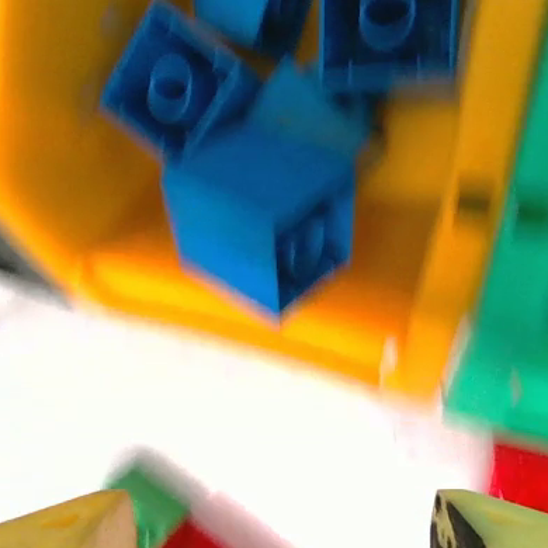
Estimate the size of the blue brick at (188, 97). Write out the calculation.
Physical span ≈ 3.4 cm
Opposite edges: (127, 48), (222, 124)
Span in pixels = √((222 − 127)² + (124 − 48)²) = 122 px
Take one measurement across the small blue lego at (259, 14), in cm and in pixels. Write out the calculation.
Physical span ≈ 3.1 cm
Opposite edges: (197, 14), (307, 14)
Span in pixels = 307 − 197 = 110 px
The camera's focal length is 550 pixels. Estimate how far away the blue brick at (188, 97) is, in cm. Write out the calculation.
Depth = focal length × physical span / span in pixels = 550 × 3.4 / 122 = 15.3 cm
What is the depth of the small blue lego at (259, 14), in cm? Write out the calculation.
Depth = focal length × physical span / span in pixels = 550 × 3.1 / 110 = 15.5 cm
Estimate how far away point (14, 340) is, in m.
0.246
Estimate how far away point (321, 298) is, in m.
0.151
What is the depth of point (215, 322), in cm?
16.2
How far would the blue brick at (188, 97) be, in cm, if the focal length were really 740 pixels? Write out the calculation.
Depth = focal length × physical span / span in pixels = 740 × 3.4 / 122 = 20.6 cm
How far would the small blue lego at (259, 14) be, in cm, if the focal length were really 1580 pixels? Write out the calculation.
Depth = focal length × physical span / span in pixels = 1580 × 3.1 / 110 = 44.5 cm
